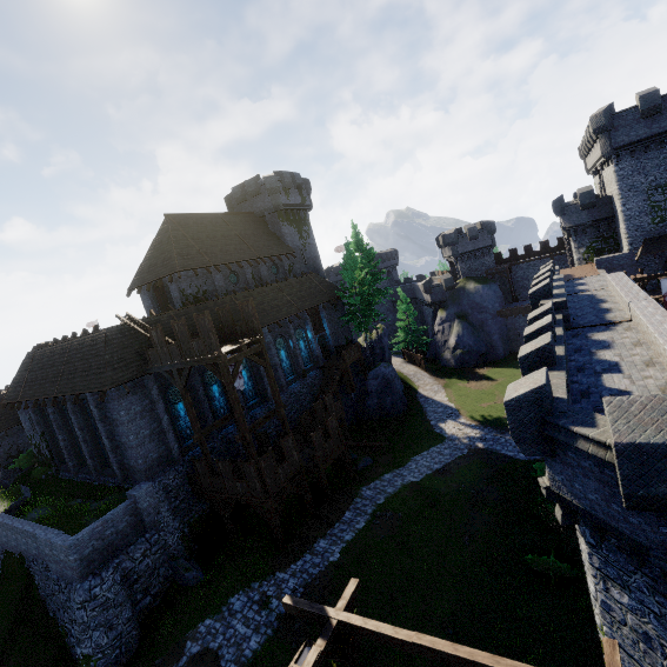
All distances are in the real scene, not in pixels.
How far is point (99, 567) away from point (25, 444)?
25.9m

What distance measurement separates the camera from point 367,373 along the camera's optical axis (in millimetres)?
39162

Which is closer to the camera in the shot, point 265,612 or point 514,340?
point 265,612

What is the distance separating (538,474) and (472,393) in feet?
53.6

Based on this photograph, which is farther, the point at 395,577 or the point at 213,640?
the point at 395,577

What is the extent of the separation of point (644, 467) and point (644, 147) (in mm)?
36792

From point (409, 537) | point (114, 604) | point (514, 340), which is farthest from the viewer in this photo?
point (514, 340)

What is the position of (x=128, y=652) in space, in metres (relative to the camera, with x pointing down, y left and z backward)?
(14.45, 9.30, -17.55)

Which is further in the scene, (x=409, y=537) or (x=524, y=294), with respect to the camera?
(x=524, y=294)

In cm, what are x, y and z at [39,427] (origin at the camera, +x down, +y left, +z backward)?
(663, 2087, -2680)

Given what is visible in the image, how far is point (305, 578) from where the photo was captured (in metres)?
18.5

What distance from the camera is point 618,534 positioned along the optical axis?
9985 millimetres

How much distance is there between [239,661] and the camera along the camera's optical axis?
15.4 metres

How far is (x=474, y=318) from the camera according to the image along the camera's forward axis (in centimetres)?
5032

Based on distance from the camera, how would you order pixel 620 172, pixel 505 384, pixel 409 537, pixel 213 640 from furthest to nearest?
pixel 505 384 > pixel 620 172 > pixel 409 537 > pixel 213 640

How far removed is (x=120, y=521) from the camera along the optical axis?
19.6m

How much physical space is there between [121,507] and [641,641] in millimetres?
21567

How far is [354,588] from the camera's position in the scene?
1101 centimetres

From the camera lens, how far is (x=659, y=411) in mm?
8242

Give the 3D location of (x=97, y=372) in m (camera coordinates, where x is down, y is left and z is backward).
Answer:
(2.18, 13.52, -21.52)

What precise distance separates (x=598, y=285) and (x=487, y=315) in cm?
1995

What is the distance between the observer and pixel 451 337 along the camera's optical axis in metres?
51.5

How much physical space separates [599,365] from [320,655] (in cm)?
1444
